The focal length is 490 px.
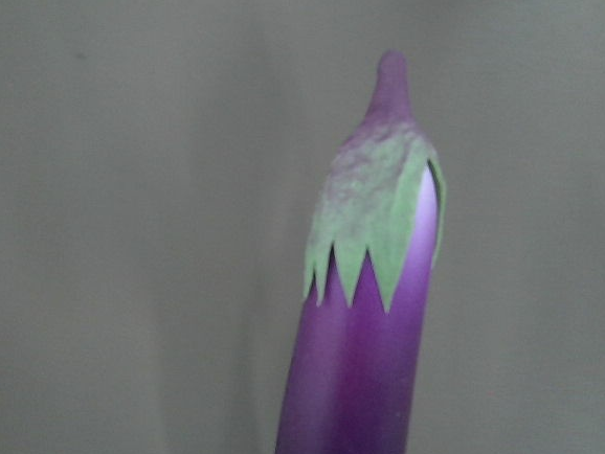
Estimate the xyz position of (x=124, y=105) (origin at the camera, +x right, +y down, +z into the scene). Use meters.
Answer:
(-0.091, -0.062, 0.248)

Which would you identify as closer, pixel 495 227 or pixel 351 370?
pixel 351 370

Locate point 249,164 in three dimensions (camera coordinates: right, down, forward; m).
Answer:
(-0.026, -0.031, 0.240)

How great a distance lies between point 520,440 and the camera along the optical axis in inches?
8.96

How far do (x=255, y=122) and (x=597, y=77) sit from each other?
158mm

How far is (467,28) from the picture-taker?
0.746ft

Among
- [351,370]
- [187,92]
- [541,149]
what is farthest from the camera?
[187,92]

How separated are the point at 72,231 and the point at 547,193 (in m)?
0.23

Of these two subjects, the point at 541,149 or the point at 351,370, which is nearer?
the point at 351,370

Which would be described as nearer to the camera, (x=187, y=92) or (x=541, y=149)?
(x=541, y=149)

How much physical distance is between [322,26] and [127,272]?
156 millimetres

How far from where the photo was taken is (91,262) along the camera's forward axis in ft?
0.81

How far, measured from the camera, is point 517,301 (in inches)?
8.92

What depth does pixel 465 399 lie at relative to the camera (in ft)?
0.76

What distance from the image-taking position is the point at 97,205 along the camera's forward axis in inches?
9.79

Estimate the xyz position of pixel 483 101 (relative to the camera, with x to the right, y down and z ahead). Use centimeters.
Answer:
(8.4, -5.8, 22.7)

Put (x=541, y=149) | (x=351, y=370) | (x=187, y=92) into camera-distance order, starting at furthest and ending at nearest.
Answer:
1. (x=187, y=92)
2. (x=541, y=149)
3. (x=351, y=370)

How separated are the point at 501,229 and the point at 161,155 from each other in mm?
169

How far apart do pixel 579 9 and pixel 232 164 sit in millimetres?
174

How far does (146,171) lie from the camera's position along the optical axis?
9.69 inches

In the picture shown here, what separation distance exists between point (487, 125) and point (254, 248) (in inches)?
4.90

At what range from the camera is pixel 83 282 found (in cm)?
24.8

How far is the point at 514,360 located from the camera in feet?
0.75
